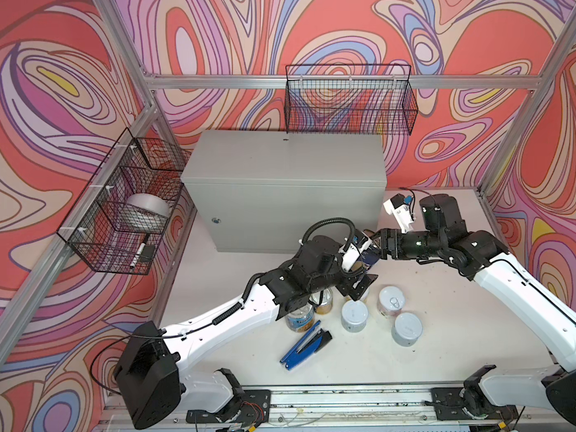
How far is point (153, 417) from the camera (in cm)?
43.0
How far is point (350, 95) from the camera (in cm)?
99.8
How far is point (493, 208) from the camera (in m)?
1.237
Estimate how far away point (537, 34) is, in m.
0.848
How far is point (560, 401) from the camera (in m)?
0.447
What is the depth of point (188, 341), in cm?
43.4
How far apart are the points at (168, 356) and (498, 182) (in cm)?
125.2
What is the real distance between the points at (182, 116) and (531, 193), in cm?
119.5
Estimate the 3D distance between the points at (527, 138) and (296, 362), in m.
1.035
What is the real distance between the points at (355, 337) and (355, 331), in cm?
1.7
